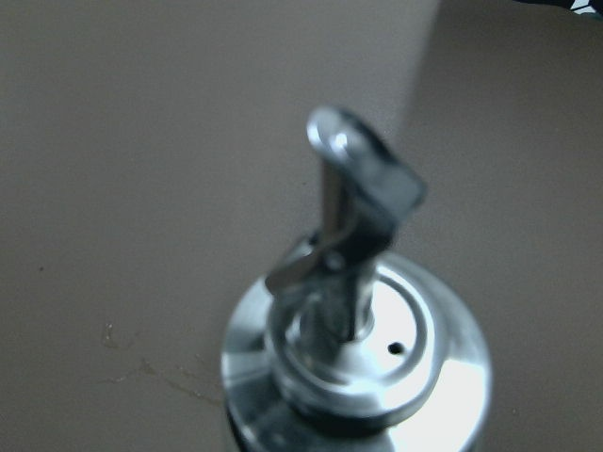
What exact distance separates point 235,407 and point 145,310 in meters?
0.096

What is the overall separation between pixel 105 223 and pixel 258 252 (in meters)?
0.101

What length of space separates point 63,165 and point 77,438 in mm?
176

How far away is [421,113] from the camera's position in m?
0.325

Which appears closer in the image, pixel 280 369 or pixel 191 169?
pixel 280 369

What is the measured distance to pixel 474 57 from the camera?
0.350m

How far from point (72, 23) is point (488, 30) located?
13.66 inches

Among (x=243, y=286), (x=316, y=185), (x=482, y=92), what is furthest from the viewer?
(x=482, y=92)

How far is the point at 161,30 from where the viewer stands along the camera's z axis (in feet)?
1.175

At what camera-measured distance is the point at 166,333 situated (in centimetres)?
25.2

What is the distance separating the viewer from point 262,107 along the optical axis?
32.5cm

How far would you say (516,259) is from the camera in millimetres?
275

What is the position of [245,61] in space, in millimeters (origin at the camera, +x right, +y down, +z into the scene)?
(-45, -129, 345)

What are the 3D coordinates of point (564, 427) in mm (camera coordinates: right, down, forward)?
(141, 109, 233)

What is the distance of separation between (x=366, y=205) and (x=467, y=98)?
0.790 feet

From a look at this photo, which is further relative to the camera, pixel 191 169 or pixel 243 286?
pixel 191 169

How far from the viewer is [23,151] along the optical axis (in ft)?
1.000

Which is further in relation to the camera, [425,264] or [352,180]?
[425,264]

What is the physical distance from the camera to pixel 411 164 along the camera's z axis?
1.000 ft

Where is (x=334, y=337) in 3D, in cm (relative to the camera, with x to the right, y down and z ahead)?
(1.3, 4.7, 18.1)

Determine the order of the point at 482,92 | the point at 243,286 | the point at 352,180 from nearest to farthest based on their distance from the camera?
the point at 352,180, the point at 243,286, the point at 482,92

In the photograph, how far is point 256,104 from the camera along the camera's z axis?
1.071 ft

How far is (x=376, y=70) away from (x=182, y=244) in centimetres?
20.1
